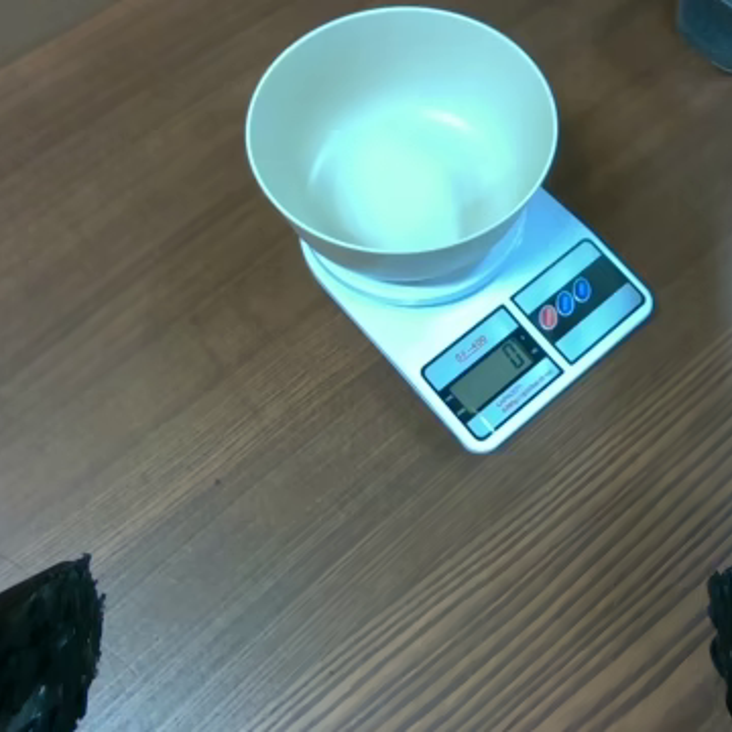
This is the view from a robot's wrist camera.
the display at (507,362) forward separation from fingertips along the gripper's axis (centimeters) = 28.3
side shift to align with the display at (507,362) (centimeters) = right: 5.2
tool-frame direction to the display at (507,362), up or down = down
